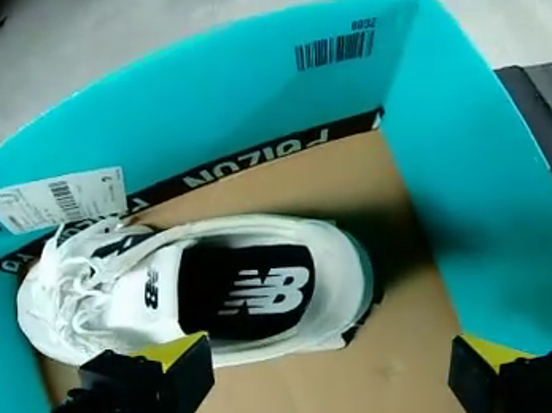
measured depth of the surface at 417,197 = 228 mm
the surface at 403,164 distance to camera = 234 mm
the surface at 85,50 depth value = 1459 mm
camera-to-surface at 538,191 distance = 96 mm
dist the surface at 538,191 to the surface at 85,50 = 1978 mm
